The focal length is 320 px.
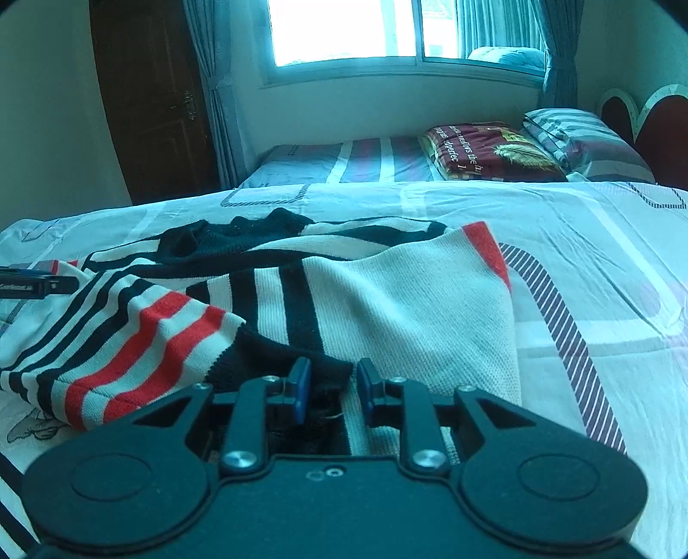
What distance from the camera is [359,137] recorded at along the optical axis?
5.317ft

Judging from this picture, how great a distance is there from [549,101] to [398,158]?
3.307ft

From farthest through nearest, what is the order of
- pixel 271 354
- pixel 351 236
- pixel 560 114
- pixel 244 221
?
pixel 560 114
pixel 244 221
pixel 351 236
pixel 271 354

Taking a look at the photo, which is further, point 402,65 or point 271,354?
point 402,65

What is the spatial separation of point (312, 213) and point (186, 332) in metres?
0.184

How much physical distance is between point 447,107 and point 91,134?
2245 mm

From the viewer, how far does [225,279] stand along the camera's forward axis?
228 mm

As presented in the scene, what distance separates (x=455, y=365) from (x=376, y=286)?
0.080 m

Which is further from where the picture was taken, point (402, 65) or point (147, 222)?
point (402, 65)

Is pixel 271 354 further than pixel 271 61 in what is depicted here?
No

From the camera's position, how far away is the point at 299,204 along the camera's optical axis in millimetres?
342

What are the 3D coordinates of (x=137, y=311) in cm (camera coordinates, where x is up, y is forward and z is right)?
(-1.2, 20.1, -14.5)

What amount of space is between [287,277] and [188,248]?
0.406 ft

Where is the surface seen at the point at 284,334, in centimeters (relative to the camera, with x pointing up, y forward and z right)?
(-2.4, 19.0, -3.2)

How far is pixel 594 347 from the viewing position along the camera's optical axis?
0.157 meters

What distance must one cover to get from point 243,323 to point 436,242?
0.153 m

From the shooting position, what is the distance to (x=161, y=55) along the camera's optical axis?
4.229 feet

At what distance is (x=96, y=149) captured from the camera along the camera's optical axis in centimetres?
154.4

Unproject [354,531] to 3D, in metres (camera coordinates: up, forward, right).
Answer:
(-0.037, 0.041, 0.003)

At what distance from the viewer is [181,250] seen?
0.282 metres

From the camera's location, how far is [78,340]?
0.617ft

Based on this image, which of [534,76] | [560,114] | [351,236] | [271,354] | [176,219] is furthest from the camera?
[534,76]

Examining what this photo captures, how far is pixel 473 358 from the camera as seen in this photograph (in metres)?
0.150
